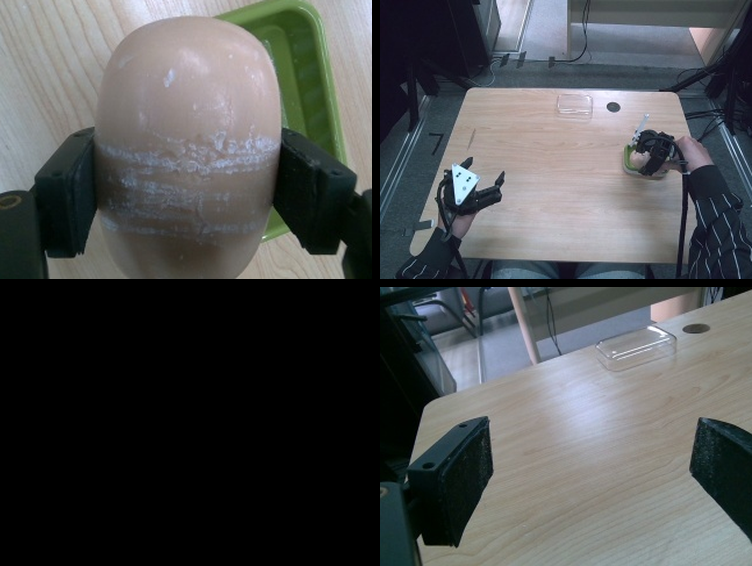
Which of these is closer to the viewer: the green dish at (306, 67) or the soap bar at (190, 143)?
soap bar
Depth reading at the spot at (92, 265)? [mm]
187
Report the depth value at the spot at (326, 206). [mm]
74
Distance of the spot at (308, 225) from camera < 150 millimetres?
Yep
